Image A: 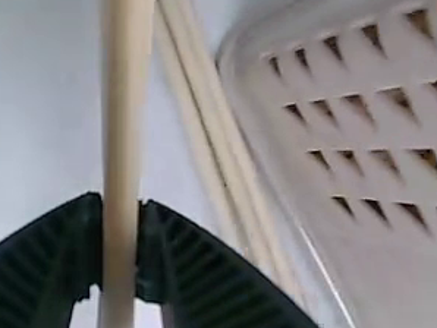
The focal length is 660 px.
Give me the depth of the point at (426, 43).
0.142 m
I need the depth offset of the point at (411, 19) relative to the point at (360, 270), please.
-0.077 m
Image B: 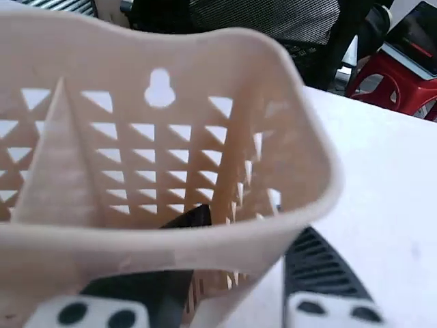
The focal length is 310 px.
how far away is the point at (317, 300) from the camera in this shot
0.079 m
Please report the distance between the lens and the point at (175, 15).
0.578 m
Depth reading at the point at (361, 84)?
1.308 m
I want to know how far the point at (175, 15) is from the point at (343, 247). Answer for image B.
0.517 m
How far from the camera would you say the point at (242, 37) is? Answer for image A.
0.223 m
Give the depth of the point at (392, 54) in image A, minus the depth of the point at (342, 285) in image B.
0.066 m
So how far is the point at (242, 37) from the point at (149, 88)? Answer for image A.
0.037 m
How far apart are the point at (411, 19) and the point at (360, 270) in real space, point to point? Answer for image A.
0.100 m
